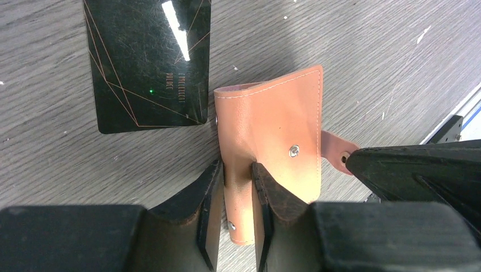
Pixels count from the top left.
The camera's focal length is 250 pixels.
How far ahead of the fingertips, along the approach axis, is the black card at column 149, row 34? (Unit: cm) Reply in plain English. Answer: Moving straight along its axis, the tool tip reaches the level of the black card after 2.3 cm.
Should the end effector go left or right so it's aligned with the salmon-tan leather-look folding card holder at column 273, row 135? Reply in plain English. Answer: With respect to the fingers, the salmon-tan leather-look folding card holder is located on the right.
Do we move right or left to line up with the black card? Reply in plain English. Answer: To grasp the black card, the jaws have to slide left.
how much further does the gripper need to advance to be level with the salmon-tan leather-look folding card holder
(Unit: cm) Reply in plain English. Answer: The forward distance from the fingertips along the tool axis to the salmon-tan leather-look folding card holder is 1.2 cm.
